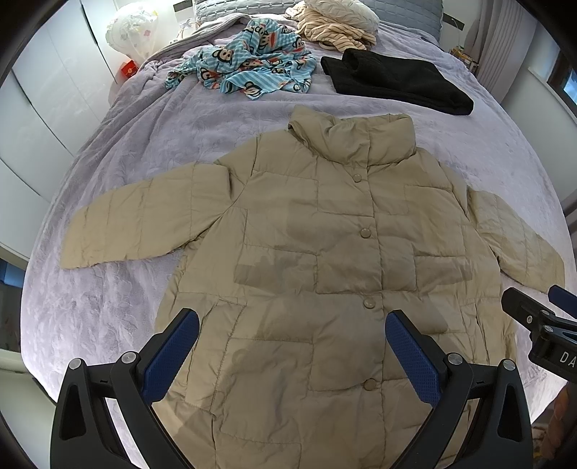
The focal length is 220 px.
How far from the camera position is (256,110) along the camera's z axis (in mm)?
423

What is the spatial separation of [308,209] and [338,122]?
18.7 centimetres

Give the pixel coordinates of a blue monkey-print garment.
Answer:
(249, 68)

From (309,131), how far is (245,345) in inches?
13.13

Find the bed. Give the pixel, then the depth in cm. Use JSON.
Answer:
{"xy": [119, 144], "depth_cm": 41.1}

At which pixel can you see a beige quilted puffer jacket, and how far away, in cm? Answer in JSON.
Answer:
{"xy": [324, 260], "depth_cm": 28.6}

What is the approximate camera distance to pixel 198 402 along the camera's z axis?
0.20 metres

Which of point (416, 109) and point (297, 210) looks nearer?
point (297, 210)

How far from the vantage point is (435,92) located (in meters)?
0.44

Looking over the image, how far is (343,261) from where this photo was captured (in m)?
0.28

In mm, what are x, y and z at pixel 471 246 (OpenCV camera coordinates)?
(296, 0, 275)

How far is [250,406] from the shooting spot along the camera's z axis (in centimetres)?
19.9

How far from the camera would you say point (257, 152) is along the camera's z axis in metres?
0.34

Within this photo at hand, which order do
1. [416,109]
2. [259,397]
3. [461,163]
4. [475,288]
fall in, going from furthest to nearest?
[416,109]
[461,163]
[475,288]
[259,397]

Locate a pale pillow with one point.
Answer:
(346,11)

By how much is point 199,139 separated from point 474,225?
1.852 ft

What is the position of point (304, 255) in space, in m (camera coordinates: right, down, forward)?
(0.020, 0.012, 0.288)

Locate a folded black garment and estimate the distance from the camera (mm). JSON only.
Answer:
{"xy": [392, 84], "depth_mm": 446}

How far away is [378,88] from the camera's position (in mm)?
453

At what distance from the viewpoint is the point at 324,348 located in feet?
0.75

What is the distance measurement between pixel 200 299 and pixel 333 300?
0.540 feet

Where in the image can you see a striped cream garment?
(335, 34)

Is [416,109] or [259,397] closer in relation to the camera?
[259,397]
